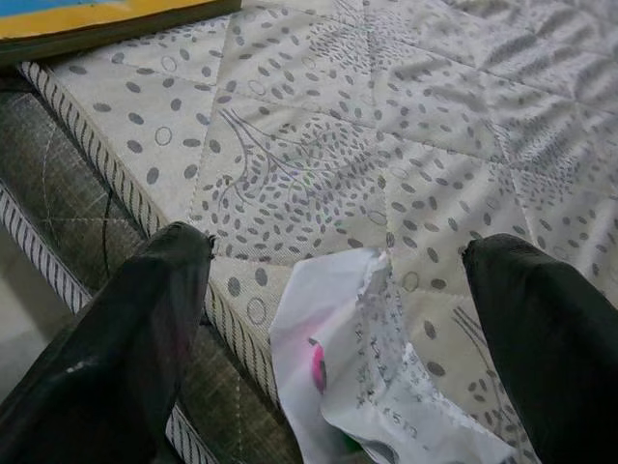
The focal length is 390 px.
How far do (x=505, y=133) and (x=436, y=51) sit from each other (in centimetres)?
8.7

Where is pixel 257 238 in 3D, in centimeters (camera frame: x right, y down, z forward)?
(-2.3, 0.5, 18.0)

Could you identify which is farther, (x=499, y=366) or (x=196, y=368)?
(x=196, y=368)

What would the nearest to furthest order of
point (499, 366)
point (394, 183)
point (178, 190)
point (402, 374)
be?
point (499, 366) → point (402, 374) → point (178, 190) → point (394, 183)

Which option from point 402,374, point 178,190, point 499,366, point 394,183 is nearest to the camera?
point 499,366

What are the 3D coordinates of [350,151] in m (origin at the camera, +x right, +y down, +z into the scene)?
(0.024, -0.044, 0.225)

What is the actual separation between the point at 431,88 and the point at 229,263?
0.201 meters

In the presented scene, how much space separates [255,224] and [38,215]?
113 millimetres

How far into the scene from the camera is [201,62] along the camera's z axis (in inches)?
8.84

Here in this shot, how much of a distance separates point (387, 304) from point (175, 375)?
111 millimetres

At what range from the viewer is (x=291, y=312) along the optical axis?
165 mm

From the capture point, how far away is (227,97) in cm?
21.7

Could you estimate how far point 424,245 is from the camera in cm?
20.7

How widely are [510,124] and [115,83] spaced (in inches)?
10.39

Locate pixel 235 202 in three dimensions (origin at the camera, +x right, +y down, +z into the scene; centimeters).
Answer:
(-3.4, -1.2, 18.5)

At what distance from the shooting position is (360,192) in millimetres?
211

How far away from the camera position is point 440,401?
0.478 feet

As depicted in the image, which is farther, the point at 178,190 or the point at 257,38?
the point at 257,38

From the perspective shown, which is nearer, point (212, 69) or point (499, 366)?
point (499, 366)

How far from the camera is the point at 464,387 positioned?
0.573 feet

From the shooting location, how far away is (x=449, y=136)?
0.260m

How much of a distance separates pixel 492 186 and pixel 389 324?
0.138m

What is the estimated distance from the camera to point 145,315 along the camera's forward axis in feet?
0.203
